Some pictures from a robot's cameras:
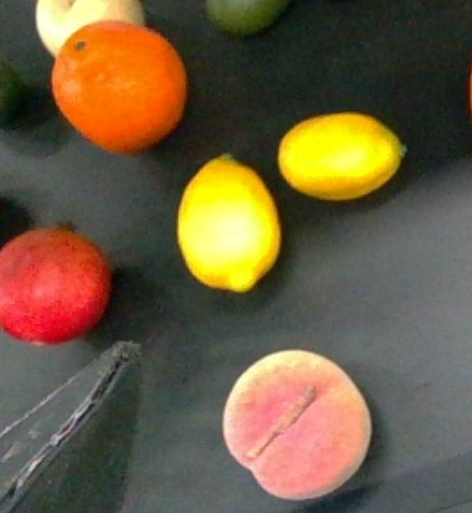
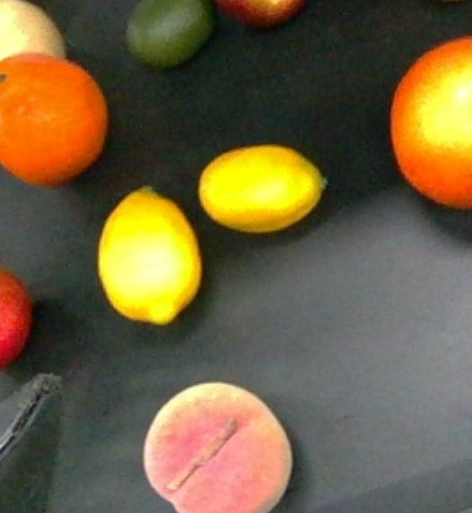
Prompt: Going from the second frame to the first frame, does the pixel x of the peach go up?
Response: Yes.

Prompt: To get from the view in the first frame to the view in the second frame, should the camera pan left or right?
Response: Right.

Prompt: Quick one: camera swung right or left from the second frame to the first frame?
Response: Left.

